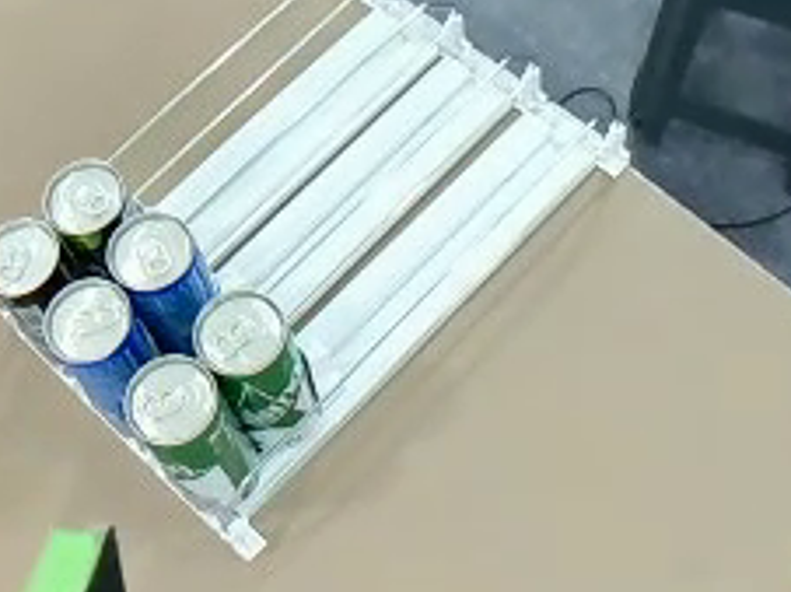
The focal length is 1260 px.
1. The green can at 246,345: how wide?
around 4.6 centimetres
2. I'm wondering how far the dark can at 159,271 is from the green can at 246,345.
around 7.0 centimetres
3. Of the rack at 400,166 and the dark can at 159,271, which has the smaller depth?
the dark can
